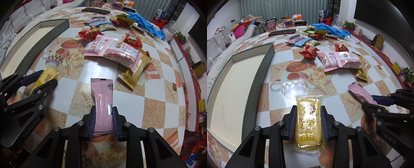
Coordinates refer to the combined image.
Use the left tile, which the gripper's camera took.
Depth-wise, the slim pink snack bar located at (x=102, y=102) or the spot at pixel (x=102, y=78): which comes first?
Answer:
Pretty sure it's the slim pink snack bar located at (x=102, y=102).
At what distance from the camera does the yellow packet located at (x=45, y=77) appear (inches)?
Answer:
About 4.6 in from the camera.
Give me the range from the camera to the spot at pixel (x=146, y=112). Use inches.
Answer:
Its depth is about 5.2 in.
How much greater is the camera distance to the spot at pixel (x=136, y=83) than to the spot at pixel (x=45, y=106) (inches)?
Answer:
That's about 1.5 in.
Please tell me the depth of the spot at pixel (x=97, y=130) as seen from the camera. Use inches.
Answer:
Depth: 3.9 in.
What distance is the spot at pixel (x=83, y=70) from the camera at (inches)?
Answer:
Somewhere near 5.8 in.
